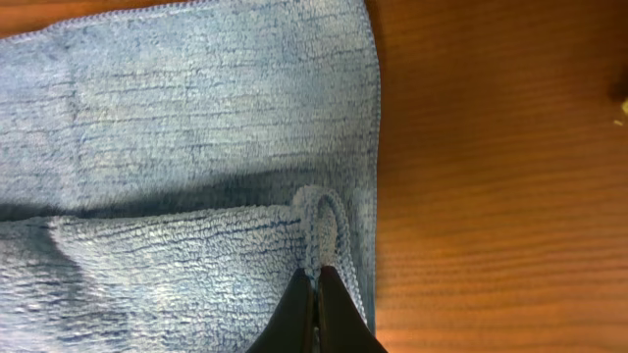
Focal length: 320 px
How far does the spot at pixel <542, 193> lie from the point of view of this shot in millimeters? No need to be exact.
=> It's about 142 millimeters away.
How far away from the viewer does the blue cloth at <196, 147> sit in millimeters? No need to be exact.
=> The camera is 151 millimeters from the blue cloth at <196, 147>.
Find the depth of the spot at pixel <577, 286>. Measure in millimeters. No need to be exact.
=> The camera is 142 millimeters from the spot at pixel <577, 286>.
